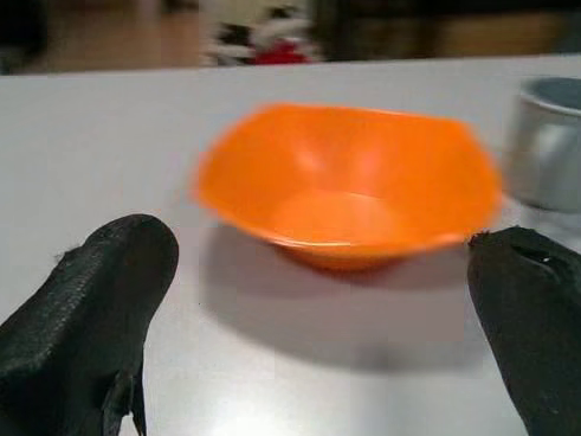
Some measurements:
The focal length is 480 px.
Operator: Is the point at (x=530, y=312) at less than 10 centimeters from the camera? Answer yes or no.
Robot: yes
Operator: Is the point at (x=549, y=398) at less than 9.8 centimeters from the camera? Answer yes or no.
Robot: yes
Operator: Is the point at (x=546, y=264) at less than 4 centimeters from the camera? Answer yes or no.
Robot: no
Operator: Is the point at (x=392, y=236) at less than 70 centimeters from the camera? Answer yes or no.
Robot: yes
Operator: Is the point at (x=543, y=308) at less than 20 centimeters from the camera? Answer yes or no.
Robot: yes
Operator: Is the point at (x=553, y=430) at less than 20 centimeters from the camera? Answer yes or no.
Robot: yes
Operator: Estimate the camera's range to the point at (x=554, y=414). Tell me briefly.
Robot: The point at (x=554, y=414) sits about 7.6 centimeters away.
Operator: Any idea how far the point at (x=554, y=414) is from the point at (x=553, y=430)? Tell me briefly.
Robot: My estimate is 0.3 centimeters.
